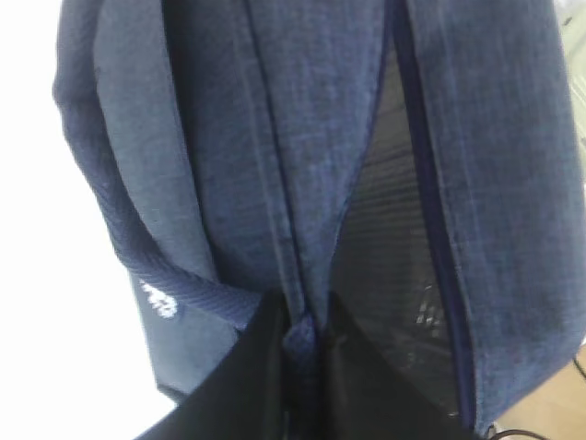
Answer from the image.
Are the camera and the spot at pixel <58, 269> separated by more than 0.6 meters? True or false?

False.

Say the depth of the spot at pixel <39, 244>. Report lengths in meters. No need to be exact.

0.28 meters.

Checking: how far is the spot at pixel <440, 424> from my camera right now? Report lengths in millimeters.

65 millimeters.

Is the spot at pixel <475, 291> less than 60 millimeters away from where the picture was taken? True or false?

False.

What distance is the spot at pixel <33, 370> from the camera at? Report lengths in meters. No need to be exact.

0.28 meters.

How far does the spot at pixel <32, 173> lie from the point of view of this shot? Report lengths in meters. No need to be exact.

0.28 meters.

